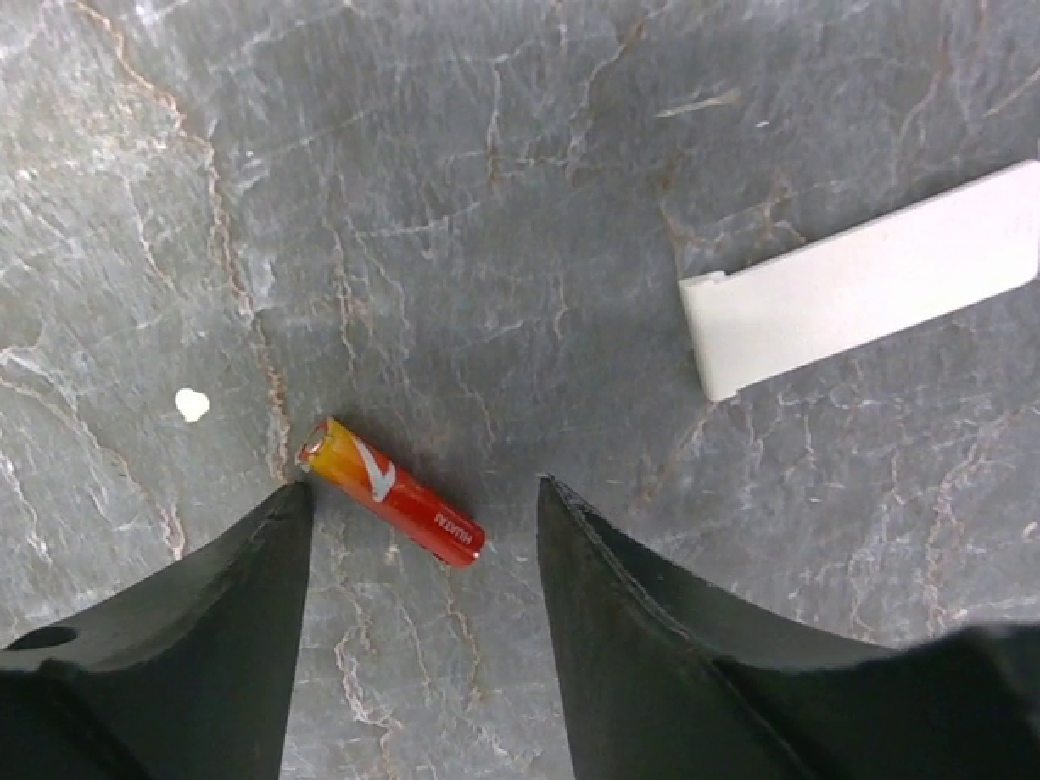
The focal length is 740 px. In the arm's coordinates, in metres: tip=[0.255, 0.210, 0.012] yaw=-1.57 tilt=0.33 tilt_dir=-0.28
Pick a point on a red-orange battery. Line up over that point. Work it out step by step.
Red-orange battery: at (394, 492)
Going straight down, the gripper lands at: (422, 493)
Gap right in the picture ≈ -0.006 m
Gap up in the picture ≈ 0.004 m
Picture right, in the arm's axes = (cos(yaw), sin(yaw)) = (cos(-1.57), sin(-1.57)) = (0.001, -1.000)
Picture up, in the arm's axes = (-sin(yaw), cos(yaw)) = (1.000, 0.001)
Move = gap right × picture right + gap up × picture up = -0.006 × (0.001, -1.000) + 0.004 × (1.000, 0.001) = (0.004, 0.006) m
Target = tip + move = (0.255, 0.210) + (0.004, 0.006) = (0.259, 0.216) m
Distance to move = √(0.004² + 0.006²) = 0.007 m
Lined up before the move (within 0.02 m)? 0.007 < 0.02, so yes
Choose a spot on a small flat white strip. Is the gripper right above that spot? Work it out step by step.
Small flat white strip: at (867, 280)
Going straight down, the gripper lands at: (422, 493)
Gap right in the picture ≈ 0.081 m
Gap up in the picture ≈ 0.044 m
Picture right, in the arm's axes = (cos(yaw), sin(yaw)) = (cos(-1.57), sin(-1.57)) = (0.001, -1.000)
Picture up, in the arm's axes = (-sin(yaw), cos(yaw)) = (1.000, 0.001)
Move = gap right × picture right + gap up × picture up = 0.081 × (0.001, -1.000) + 0.044 × (1.000, 0.001) = (0.044, -0.081) m
Target = tip + move = (0.255, 0.210) + (0.044, -0.081) = (0.299, 0.129) m
Distance to move = √(0.044² + (-0.081)²) = 0.092 m
Lined up (within 0.02 m)? 0.092 ≥ 0.02, so no
